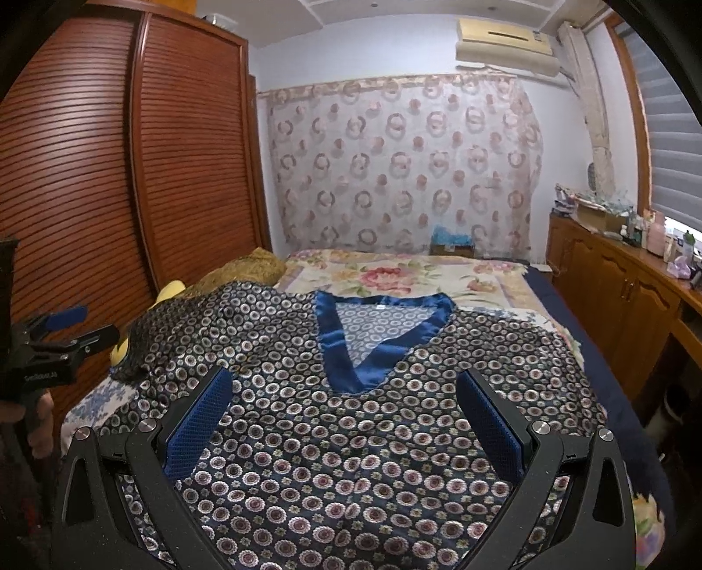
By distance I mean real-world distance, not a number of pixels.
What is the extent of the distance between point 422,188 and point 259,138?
149.4 cm

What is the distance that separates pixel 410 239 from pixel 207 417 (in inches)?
86.07

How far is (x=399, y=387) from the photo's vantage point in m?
0.28

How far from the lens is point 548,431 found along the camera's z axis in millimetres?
57

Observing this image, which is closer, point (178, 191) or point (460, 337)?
point (460, 337)

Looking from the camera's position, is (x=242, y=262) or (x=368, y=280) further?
(x=368, y=280)

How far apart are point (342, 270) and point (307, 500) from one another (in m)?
1.27

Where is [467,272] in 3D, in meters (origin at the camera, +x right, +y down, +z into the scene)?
(0.623, -0.094, 1.260)

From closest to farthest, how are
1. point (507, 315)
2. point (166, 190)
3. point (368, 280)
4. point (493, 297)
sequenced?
point (507, 315) < point (166, 190) < point (493, 297) < point (368, 280)

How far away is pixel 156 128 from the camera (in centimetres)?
68.1

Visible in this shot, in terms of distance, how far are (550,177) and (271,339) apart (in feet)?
7.70

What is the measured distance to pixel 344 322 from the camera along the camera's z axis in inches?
16.58

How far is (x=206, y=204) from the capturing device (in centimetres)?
103.1

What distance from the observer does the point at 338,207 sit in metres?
2.19

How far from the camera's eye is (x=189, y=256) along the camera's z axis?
0.97 meters

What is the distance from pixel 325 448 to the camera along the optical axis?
212 mm

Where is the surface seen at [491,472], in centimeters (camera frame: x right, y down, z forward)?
(12.4, 15.2, 16.4)

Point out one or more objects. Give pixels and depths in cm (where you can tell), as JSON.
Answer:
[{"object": "bright blue V-neck collar", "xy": [347, 351], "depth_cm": 34.6}, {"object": "wooden cabinet", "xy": [623, 298]}, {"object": "floral bedspread", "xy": [417, 276], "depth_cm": 128.3}]
